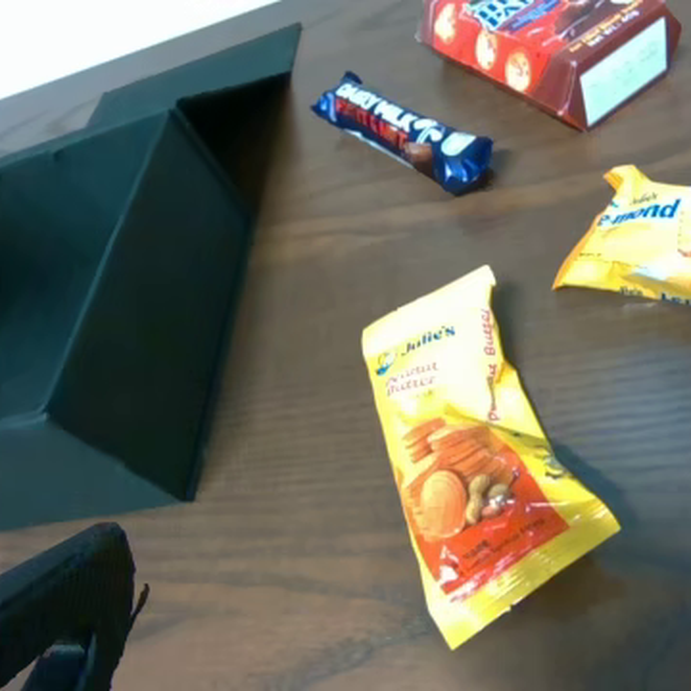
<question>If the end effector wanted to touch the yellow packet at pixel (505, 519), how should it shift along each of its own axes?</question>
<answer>Right 1.0 inches, down 2.3 inches and forward 3.2 inches</answer>
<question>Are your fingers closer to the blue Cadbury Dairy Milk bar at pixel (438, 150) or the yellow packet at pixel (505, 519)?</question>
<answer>The yellow packet</answer>
